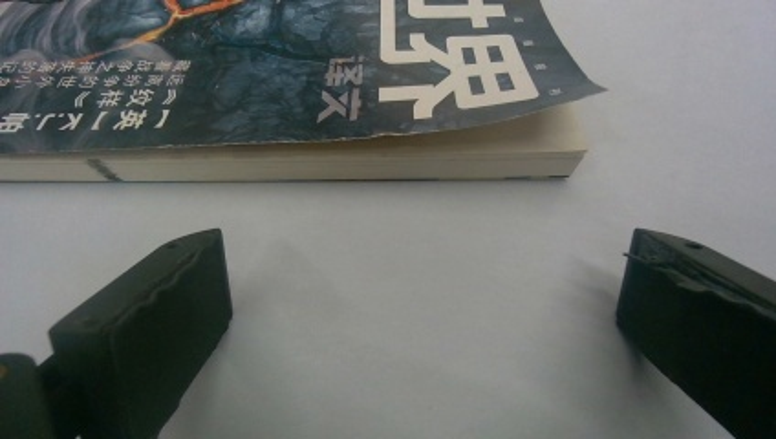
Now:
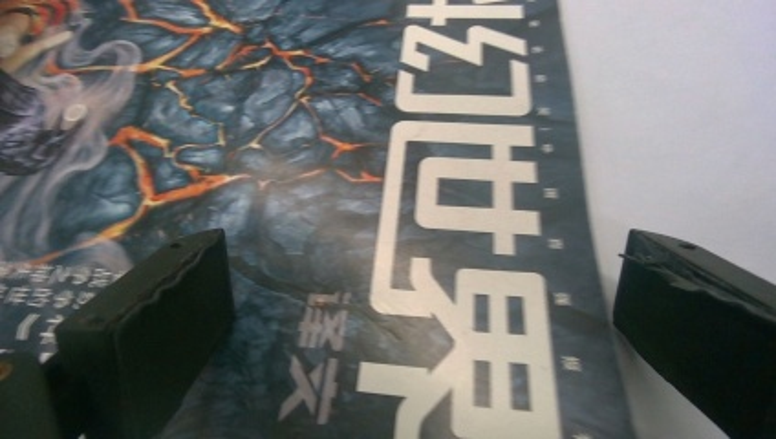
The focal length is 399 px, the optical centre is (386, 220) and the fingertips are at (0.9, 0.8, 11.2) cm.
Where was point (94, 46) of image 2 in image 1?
out of view
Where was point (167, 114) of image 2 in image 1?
out of view
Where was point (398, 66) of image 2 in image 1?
out of view
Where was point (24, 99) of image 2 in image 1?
out of view
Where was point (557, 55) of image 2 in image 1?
out of view
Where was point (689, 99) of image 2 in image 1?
out of view
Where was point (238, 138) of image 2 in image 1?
out of view
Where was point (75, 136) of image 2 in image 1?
out of view
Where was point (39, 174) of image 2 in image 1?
[64, 2]
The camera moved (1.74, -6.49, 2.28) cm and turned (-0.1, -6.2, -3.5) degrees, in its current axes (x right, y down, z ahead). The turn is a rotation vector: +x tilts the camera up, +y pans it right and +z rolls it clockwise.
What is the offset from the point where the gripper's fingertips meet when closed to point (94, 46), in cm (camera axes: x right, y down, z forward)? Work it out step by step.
Same point in image 1: out of view, so can't triangulate
Estimated depth ~ 14.5 cm
Right of the camera ~ -10.8 cm
Down from the camera ~ -6.4 cm
From the fingertips = (right, down, depth) - fingertips = (-10.8, -6.4, 14.5) - (0.9, 0.8, 11.2) = (-11.7, -7.2, 3.3) cm
Between the fingers? no
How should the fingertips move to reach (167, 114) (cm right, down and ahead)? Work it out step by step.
Same point in image 1: out of view, so can't triangulate
Estimated depth ~ 12.6 cm
Right of the camera = (x - centre x) * depth / focal length = (167 - 386) * 12.6 / 399 = -6.9 cm
Down from the camera = (y - centre y) * depth / focal length = (114 - 220) * 12.6 / 399 = -3.3 cm
From the fingertips = (right, down, depth) - fingertips = (-6.9, -3.3, 12.6) - (0.9, 0.8, 11.2) = (-7.8, -4.1, 1.4) cm
Between the fingers? no
